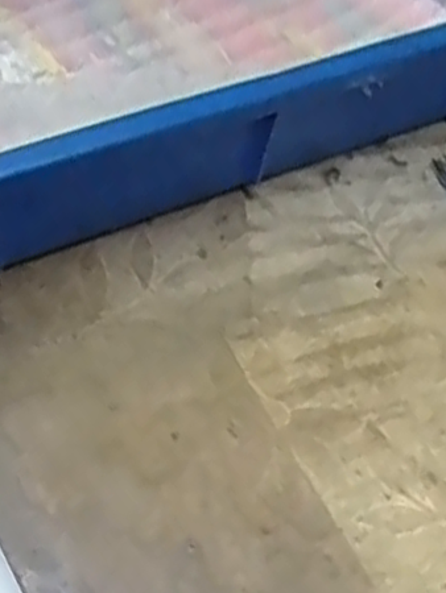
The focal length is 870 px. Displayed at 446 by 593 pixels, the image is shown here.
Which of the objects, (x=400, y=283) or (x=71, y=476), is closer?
(x=71, y=476)

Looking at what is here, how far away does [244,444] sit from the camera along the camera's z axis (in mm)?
383

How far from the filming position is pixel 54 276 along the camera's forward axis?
1.392 feet

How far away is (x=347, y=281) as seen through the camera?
1.499 feet

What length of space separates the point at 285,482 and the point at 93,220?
0.157 metres

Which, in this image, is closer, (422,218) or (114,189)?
(114,189)

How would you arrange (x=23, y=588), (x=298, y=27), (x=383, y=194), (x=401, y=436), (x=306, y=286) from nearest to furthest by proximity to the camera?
(x=23, y=588) → (x=401, y=436) → (x=306, y=286) → (x=383, y=194) → (x=298, y=27)

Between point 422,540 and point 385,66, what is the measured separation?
23.3 cm

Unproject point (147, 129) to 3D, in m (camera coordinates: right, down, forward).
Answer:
(-0.033, -0.070, 0.384)

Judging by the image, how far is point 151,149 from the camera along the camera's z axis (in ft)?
1.299

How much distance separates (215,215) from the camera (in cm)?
47.0

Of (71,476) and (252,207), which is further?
(252,207)

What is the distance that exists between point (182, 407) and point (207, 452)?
0.024 metres

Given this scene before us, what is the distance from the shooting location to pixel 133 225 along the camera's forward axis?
45.2cm

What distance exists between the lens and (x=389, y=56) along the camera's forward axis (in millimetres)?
451

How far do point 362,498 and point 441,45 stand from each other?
0.758ft

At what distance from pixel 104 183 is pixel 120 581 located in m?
0.178

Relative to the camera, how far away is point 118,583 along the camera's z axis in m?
0.328

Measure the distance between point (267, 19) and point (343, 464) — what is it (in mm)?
305

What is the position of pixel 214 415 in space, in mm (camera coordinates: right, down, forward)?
(-4, 54, 390)

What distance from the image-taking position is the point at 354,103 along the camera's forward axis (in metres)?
0.469

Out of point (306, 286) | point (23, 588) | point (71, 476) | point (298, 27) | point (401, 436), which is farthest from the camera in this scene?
point (298, 27)

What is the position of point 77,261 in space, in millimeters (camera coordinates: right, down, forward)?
(-73, -17, 434)
